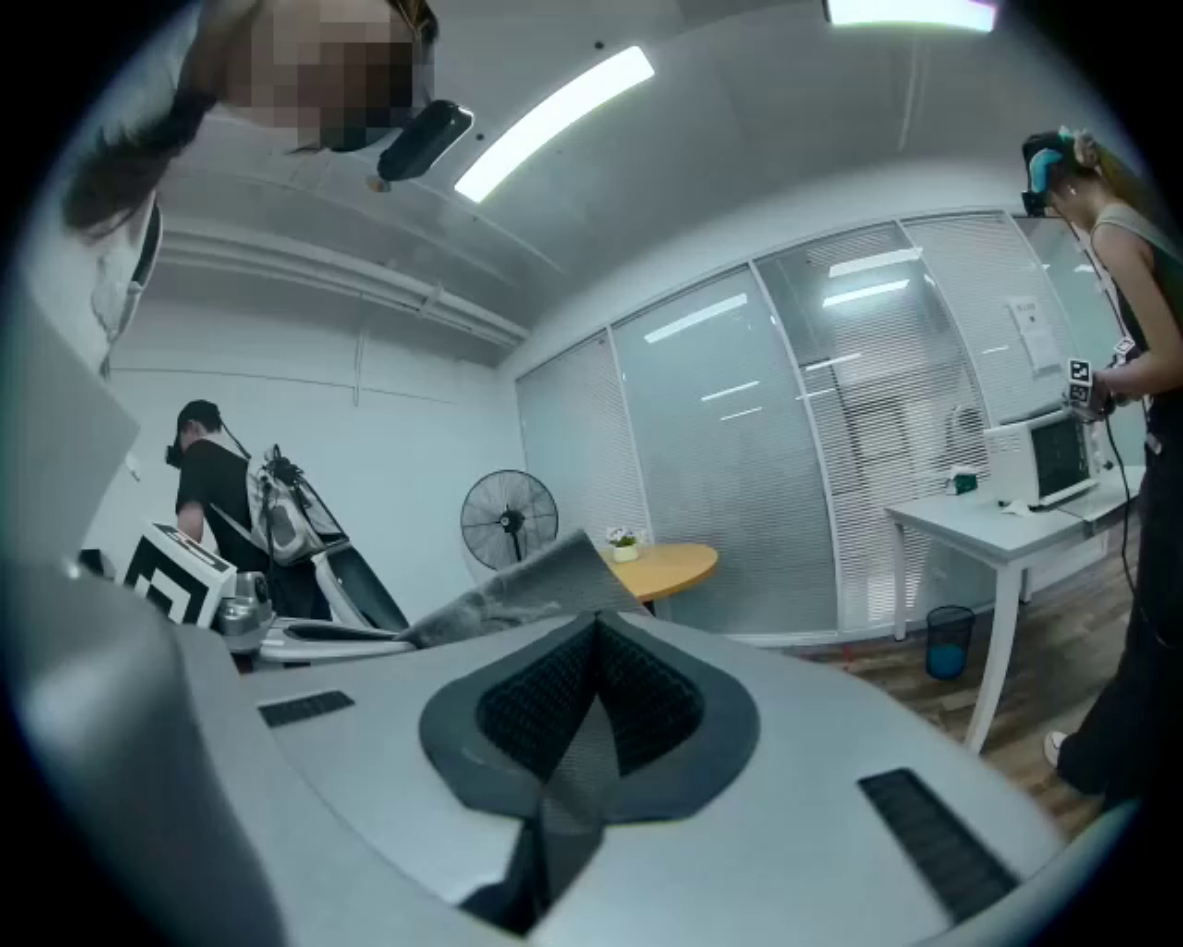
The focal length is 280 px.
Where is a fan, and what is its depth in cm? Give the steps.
Pixel: (511, 515)
Edge pixels: (465, 537), (549, 495)
Apparent size = sqrt((549 - 465)^2 + (537 - 495)^2) = 94 px
Actual size: about 71.8 cm
Distance from the camera = focal length * actual size / apparent size = 280 * 71.8 / 94 = 213.9 cm
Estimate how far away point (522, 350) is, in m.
2.52
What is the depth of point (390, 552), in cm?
162.6
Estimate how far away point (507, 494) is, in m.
2.11
